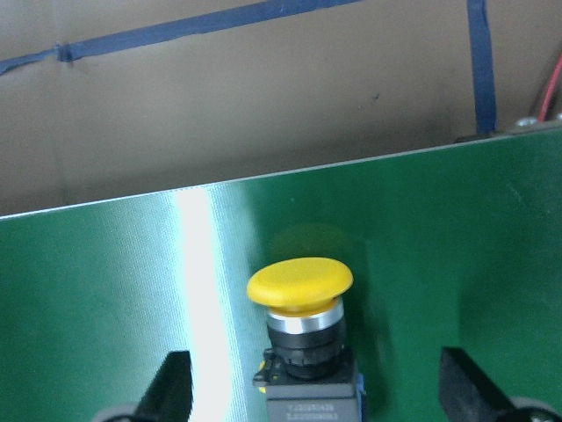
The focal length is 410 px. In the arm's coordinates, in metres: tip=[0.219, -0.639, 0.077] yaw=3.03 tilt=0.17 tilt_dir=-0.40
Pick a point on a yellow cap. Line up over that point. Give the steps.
Yellow cap: at (301, 286)
Going straight down, the gripper lands at: (312, 358)
Offset right in the picture ~ -0.003 m
Offset up in the picture ~ 0.032 m
Picture right, in the arm's axes = (cos(yaw), sin(yaw)) = (cos(3.03), sin(3.03)) = (-0.994, 0.111)
Picture up, in the arm's axes = (-sin(yaw), cos(yaw)) = (-0.111, -0.994)
Move = offset right * picture right + offset up * picture up = -0.003 * (-0.994, 0.111) + 0.032 * (-0.111, -0.994) = (-0.001, -0.032) m
Goal = tip + move = (0.219, -0.639) + (-0.001, -0.032) = (0.218, -0.671) m
Length of the move = sqrt((-0.001)**2 + (-0.032)**2) = 0.032 m
Lined up to begin with (within 0.02 m)? 0.032 >= 0.02, so no
